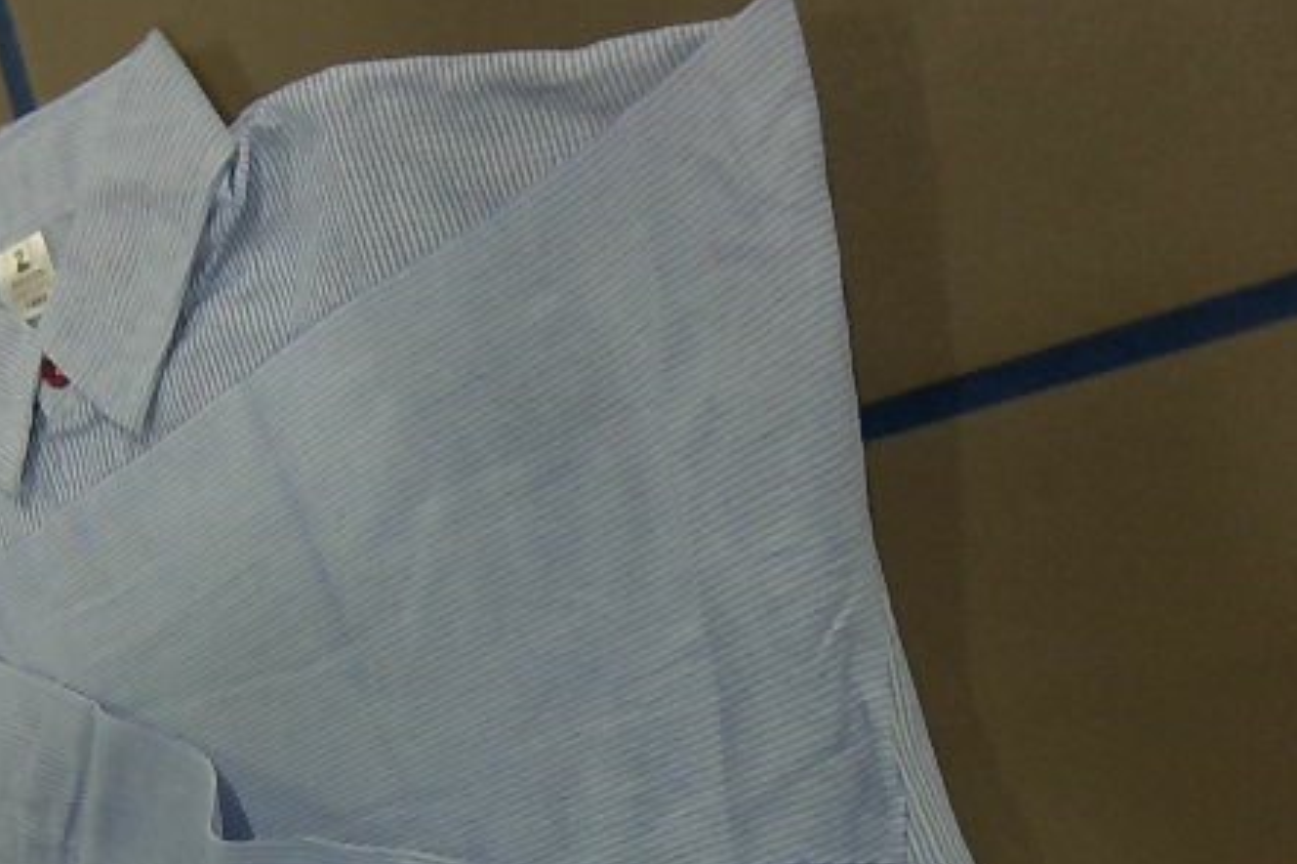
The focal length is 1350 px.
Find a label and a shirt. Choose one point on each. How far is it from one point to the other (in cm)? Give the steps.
Label: pixel (21, 265), depth ≈ 45.9 cm
Shirt: pixel (335, 628), depth ≈ 42.3 cm
Offset across the image ≈ 16.6 cm
Depth offset = 45.9 - 42.3 = 3.6 cm
Straight-line distance = sqrt(offset across the image^2 + depth offset^2) = sqrt(16.6^2 + 3.6^2) = 17.0 cm
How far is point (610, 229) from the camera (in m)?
0.374
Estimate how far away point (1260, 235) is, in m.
0.315
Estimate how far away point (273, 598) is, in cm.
43.1
